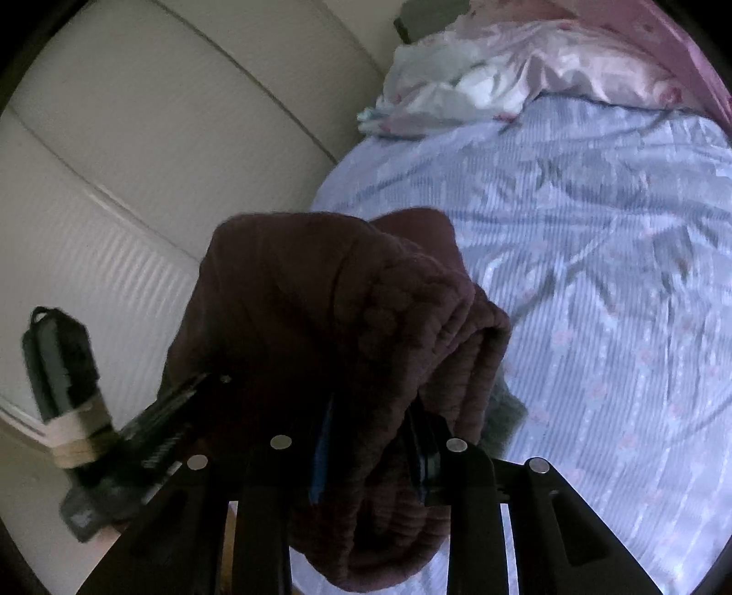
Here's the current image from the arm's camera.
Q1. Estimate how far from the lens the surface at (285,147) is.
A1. 114.8 cm.

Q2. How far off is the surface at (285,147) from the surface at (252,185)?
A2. 27.2 cm.

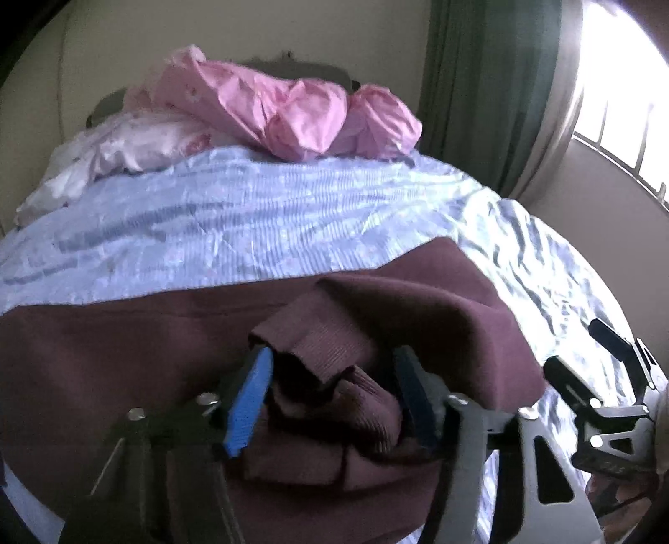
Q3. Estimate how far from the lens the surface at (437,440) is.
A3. 6.1 cm.

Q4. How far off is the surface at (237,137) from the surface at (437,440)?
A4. 65.0 cm.

